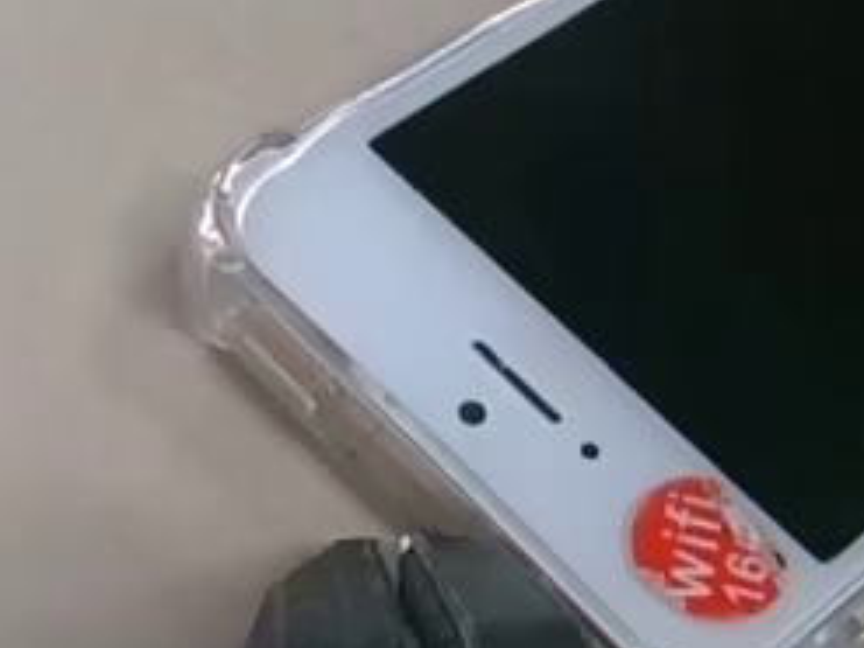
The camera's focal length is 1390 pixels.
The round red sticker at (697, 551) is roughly 0.01 m across.
